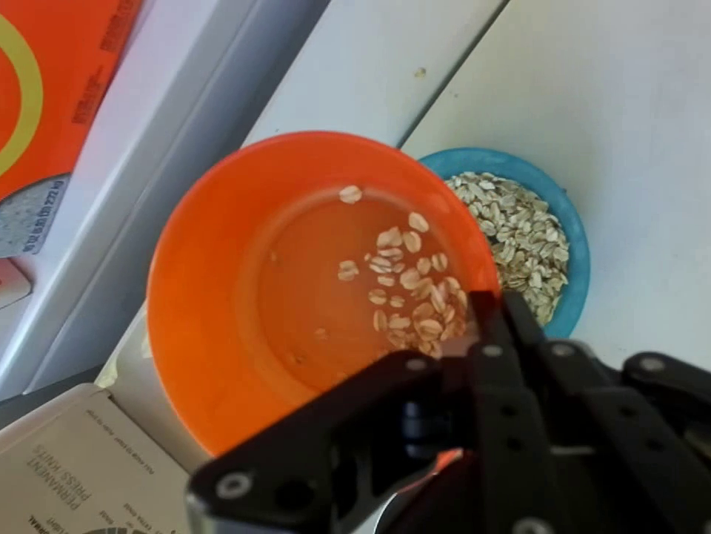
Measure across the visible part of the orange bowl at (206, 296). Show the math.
True size ≈ 11.3 cm
Edges: (149, 338), (457, 199)
Size in the image = √((457 - 149)² + (338 - 199)²) = 338 px
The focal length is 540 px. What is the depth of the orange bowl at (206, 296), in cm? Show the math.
Distance = focal length · true size / size in the image = 540 · 11.3 / 338 = 18.1 cm
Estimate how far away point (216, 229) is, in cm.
19.1
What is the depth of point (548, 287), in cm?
29.0
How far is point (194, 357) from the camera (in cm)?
19.3
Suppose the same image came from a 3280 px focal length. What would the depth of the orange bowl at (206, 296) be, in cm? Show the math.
Distance = focal length · true size / size in the image = 3280 · 11.3 / 338 = 109.7 cm
